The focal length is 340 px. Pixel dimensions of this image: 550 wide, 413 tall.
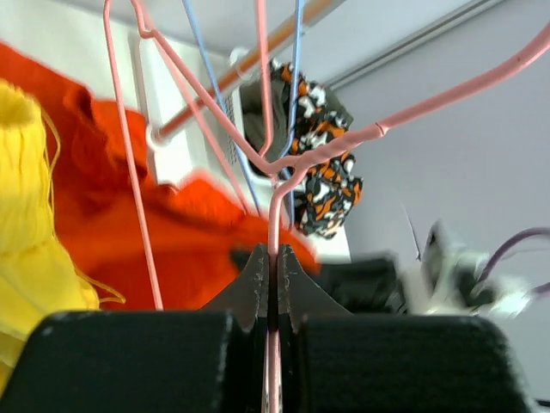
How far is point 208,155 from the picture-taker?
64.4 cm

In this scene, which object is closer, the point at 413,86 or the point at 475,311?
the point at 475,311

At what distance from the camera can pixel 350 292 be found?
26.1 cm

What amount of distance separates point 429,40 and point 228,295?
3.092ft

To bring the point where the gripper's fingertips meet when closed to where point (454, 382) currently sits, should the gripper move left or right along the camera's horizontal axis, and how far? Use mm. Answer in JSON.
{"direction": "right", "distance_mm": 18}

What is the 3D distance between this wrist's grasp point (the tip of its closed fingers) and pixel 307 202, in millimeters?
572

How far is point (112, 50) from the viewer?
0.552m

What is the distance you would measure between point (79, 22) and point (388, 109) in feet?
2.376

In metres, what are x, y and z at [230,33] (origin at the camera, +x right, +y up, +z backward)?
(-0.088, 0.338, -0.681)

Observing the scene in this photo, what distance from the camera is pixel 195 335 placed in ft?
0.111

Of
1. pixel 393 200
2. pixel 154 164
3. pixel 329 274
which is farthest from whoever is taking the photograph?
pixel 393 200

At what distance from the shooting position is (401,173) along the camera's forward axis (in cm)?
90.5

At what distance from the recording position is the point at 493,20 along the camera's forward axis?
0.743 metres

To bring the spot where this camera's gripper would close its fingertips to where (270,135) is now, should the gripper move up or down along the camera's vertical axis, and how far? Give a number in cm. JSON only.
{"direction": "up", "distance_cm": 13.2}

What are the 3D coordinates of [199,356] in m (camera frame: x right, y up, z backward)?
(-0.007, -0.015, -0.033)

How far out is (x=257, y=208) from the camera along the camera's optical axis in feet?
2.232

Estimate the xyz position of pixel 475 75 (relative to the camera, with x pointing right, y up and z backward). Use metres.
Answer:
(0.462, 0.291, -0.773)

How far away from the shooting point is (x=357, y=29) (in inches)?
30.06

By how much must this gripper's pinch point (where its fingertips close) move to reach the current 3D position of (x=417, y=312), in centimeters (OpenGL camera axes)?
(11.0, -6.6, -10.6)

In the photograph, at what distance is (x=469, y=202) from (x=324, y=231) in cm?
35.2

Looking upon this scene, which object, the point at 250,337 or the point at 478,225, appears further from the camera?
the point at 478,225

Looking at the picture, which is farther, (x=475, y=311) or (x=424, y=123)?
(x=424, y=123)

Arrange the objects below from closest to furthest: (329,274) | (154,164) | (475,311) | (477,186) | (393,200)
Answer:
(475,311)
(329,274)
(154,164)
(477,186)
(393,200)

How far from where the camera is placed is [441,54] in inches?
32.23

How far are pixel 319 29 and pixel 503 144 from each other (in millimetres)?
480

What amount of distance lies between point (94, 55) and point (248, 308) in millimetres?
590

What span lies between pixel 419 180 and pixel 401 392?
3.024 feet
